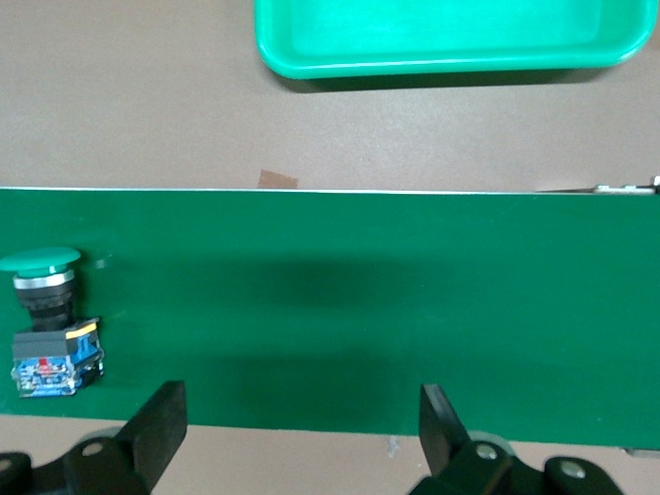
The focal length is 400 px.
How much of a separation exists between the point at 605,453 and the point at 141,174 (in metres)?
0.422

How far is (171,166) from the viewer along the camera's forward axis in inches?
12.00

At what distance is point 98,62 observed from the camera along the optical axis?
11.76 inches

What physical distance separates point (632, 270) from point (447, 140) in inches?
5.54

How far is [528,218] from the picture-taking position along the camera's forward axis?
8.71 inches

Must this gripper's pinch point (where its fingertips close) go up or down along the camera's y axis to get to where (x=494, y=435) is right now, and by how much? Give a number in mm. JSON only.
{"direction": "down", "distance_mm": 51}

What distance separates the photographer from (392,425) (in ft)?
0.792

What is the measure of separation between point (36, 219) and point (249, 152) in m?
0.142

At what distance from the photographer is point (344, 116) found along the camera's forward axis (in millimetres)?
290

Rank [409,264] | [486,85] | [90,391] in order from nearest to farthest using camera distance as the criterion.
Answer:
[409,264] < [90,391] < [486,85]

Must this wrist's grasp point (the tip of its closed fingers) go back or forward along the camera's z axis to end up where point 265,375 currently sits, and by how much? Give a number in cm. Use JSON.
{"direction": "forward", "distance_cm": 8.0}

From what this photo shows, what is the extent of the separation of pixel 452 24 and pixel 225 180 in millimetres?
197

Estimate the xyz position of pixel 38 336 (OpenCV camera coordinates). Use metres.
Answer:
(-0.167, 0.050, 0.225)

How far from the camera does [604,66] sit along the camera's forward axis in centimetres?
25.3

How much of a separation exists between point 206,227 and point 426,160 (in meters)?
0.161

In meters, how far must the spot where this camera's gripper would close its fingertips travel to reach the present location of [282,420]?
0.097

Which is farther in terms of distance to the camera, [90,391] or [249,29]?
[249,29]

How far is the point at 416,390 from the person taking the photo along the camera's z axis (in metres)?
0.238

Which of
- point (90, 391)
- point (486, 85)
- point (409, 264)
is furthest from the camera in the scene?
point (486, 85)

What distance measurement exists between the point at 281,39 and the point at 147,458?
0.851 feet

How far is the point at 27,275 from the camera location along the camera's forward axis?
0.729 feet

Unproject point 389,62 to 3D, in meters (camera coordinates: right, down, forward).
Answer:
(0.037, -0.122, 0.259)

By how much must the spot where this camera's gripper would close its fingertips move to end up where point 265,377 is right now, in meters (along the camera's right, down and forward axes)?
(-0.030, 0.019, 0.080)

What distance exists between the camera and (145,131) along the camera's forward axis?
303 millimetres

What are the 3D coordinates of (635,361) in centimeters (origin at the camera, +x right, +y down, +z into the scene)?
(17.5, 6.5, 22.8)

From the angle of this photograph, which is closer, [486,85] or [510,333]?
[510,333]
